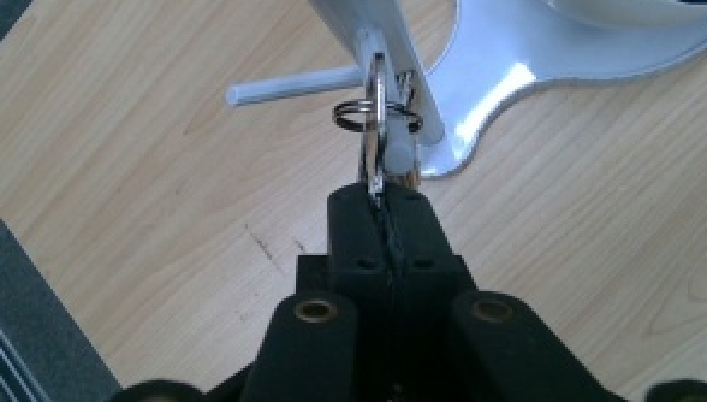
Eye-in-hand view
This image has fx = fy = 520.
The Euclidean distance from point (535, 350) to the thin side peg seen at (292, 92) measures 5.4 inches.
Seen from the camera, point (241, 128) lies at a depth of 13.9 inches.
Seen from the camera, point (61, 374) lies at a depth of 41.8 inches.
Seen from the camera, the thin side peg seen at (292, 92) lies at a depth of 7.2 inches.
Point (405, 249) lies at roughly 3.6 inches from the camera.
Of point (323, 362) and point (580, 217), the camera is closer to point (323, 362).
